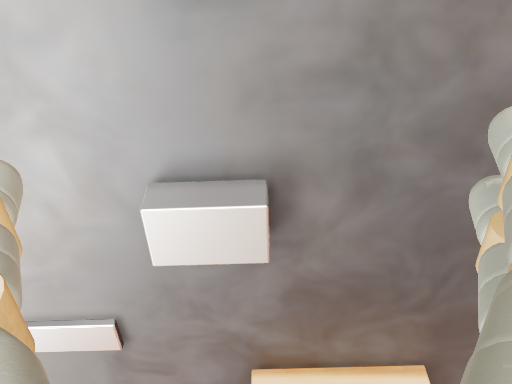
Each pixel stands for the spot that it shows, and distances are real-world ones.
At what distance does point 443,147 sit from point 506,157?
217mm

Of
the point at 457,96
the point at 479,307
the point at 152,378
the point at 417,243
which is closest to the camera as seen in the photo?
the point at 479,307

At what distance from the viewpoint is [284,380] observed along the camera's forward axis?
0.434 meters

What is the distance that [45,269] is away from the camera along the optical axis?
1.205 feet

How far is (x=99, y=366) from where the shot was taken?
1.453 feet

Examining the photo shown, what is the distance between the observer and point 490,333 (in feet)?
0.204

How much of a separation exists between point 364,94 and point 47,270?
26.7 centimetres

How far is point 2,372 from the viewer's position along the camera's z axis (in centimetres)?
6.6

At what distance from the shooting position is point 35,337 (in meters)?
0.404

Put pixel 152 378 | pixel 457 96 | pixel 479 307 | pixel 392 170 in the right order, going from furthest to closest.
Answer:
pixel 152 378 > pixel 392 170 > pixel 457 96 > pixel 479 307

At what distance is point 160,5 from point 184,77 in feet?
0.134

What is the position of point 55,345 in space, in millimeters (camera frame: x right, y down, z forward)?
(-172, 132, 411)

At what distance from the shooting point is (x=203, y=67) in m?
0.272

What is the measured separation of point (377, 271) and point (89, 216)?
21.8 centimetres

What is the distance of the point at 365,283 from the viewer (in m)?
0.378

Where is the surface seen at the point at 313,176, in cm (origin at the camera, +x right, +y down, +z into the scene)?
(3.8, -1.0, 31.7)

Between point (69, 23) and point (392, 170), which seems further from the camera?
point (392, 170)

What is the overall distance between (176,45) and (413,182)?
176 millimetres

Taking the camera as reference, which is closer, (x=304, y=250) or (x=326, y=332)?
(x=304, y=250)

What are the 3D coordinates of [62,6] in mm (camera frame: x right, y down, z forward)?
(-102, -97, 251)

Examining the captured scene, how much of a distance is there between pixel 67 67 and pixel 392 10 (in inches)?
7.16

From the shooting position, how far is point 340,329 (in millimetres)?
412

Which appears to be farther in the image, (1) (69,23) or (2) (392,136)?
(2) (392,136)
